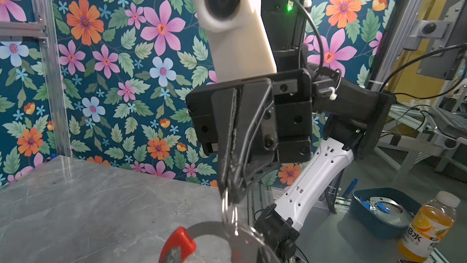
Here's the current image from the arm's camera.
The orange drink bottle at (426,227) — how long is it? [centimeters]
I'd guess 20.1 cm.
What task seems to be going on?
Unclear; possibly handling a red-tipped object
How far back from the lens is the orange drink bottle at (426,227)? [centimeters]
55.1 cm.
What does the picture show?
A robot arm with black and white parts stands over a grey surface, with a floral-patterned backdrop behind it and a tub and a drink bottle off to the right.
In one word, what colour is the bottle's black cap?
White
